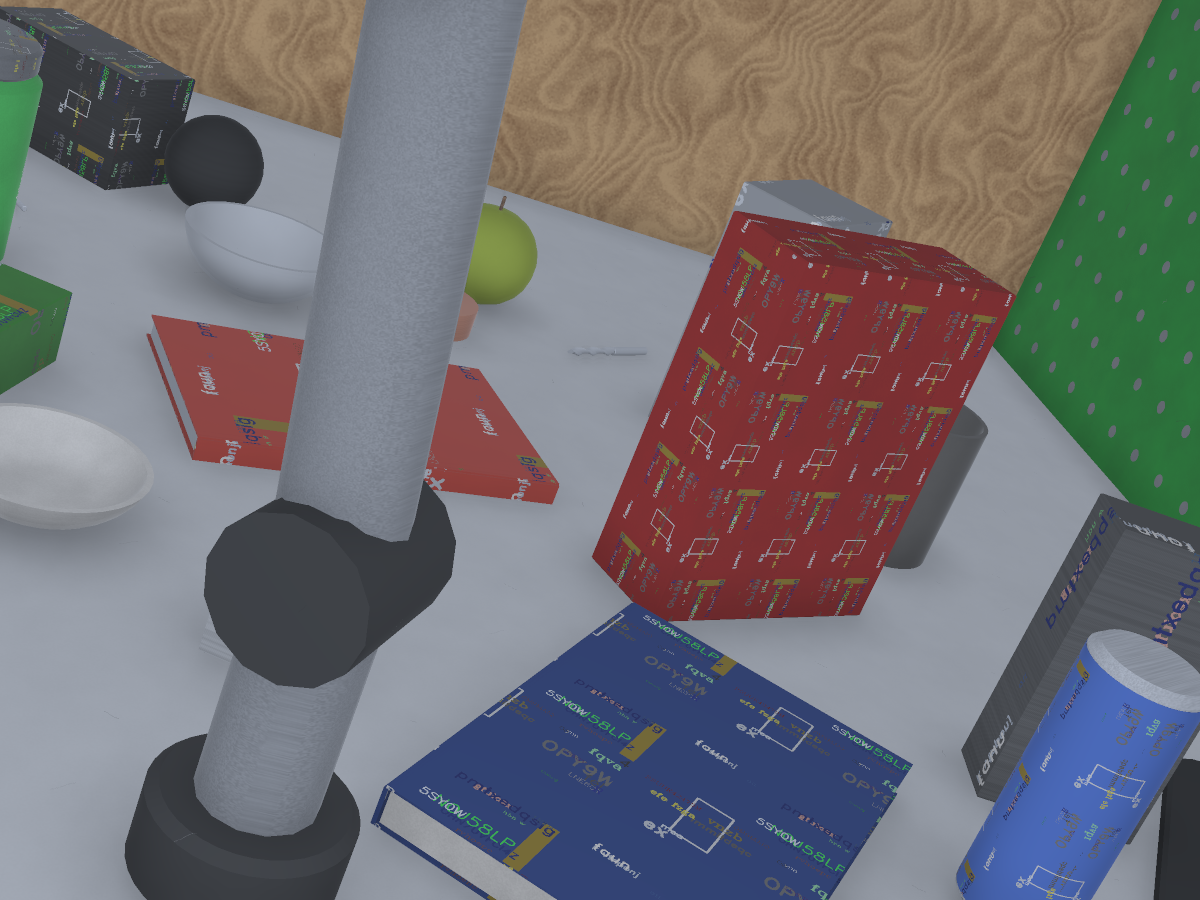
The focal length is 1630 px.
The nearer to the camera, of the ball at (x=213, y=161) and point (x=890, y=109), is the ball at (x=213, y=161).
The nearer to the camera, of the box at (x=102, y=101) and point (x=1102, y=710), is point (x=1102, y=710).
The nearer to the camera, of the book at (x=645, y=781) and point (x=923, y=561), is the book at (x=645, y=781).
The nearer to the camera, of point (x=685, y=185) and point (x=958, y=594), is point (x=958, y=594).
